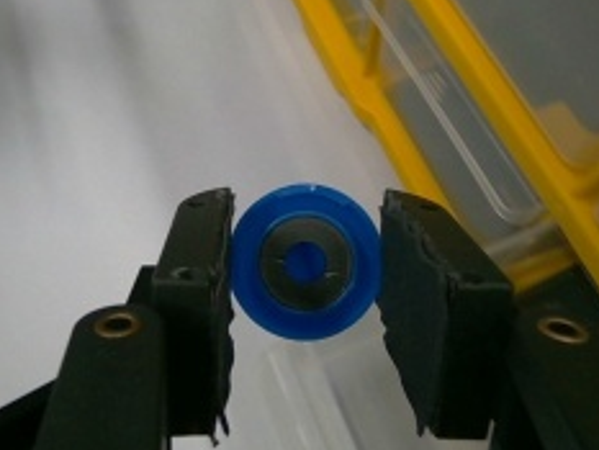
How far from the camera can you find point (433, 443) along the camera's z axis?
0.856ft

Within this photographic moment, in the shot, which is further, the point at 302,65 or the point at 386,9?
the point at 302,65

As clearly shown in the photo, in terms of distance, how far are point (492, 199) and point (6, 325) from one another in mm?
238

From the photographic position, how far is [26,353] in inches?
10.72

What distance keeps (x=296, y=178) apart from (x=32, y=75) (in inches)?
7.13

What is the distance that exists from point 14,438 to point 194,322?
2.4 cm

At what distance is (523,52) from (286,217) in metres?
0.12

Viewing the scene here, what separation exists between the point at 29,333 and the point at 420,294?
9.97 inches

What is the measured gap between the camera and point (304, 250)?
0.09 meters

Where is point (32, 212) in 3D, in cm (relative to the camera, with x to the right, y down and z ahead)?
(-14.9, -0.7, 29.9)

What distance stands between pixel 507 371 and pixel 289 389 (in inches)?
8.18

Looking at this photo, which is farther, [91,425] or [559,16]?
[559,16]

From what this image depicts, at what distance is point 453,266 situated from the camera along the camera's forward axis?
2.92 inches

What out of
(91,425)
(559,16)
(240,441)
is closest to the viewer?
(91,425)

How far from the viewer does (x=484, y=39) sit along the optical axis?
0.615 ft

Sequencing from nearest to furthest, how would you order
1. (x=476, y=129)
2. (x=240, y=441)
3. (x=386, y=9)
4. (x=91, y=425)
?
1. (x=91, y=425)
2. (x=476, y=129)
3. (x=386, y=9)
4. (x=240, y=441)

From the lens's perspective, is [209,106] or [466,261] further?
[209,106]

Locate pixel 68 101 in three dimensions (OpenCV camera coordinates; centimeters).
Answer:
(-14.1, -7.5, 32.5)

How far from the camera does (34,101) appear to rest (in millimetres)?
325

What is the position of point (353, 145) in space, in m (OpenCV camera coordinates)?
(0.029, -0.045, 0.314)

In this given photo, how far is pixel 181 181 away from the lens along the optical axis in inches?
12.04

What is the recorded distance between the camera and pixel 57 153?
1.026ft

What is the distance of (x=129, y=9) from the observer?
1.150ft
